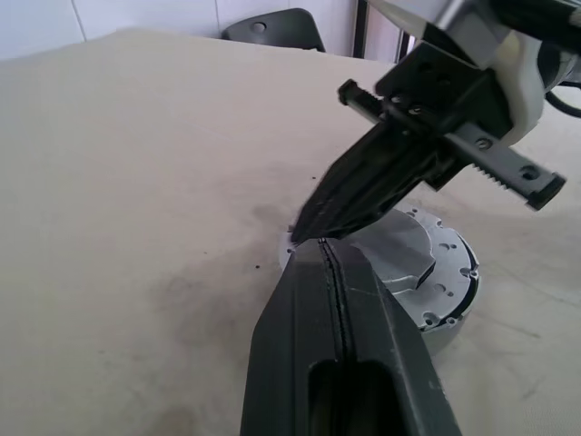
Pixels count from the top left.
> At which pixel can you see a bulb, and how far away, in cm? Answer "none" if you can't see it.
none
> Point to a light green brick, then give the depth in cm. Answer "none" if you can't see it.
none
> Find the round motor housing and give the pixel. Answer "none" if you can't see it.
[447, 312]
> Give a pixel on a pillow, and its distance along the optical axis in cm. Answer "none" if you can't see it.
none
